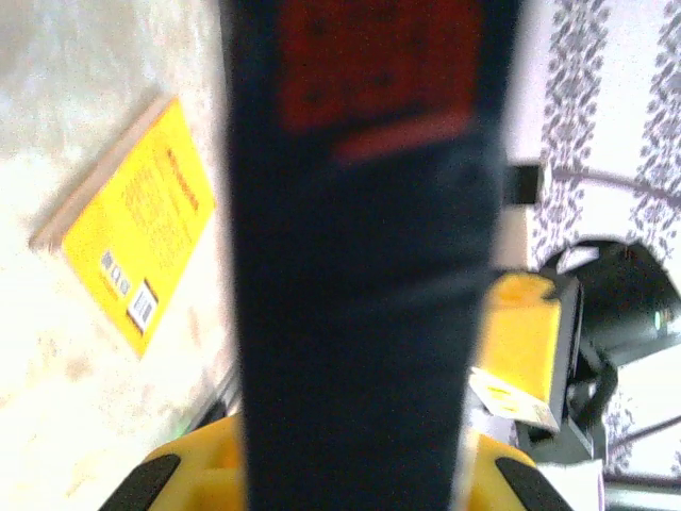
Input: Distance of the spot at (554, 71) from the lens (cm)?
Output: About 58.6 centimeters.
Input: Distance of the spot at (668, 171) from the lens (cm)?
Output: About 60.1 centimeters.
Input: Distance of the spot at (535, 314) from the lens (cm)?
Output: About 15.1 centimeters.
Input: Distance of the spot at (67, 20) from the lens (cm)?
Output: About 29.9 centimeters.
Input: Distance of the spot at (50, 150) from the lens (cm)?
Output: About 28.4 centimeters.
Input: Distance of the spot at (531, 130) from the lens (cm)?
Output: About 61.2 centimeters.
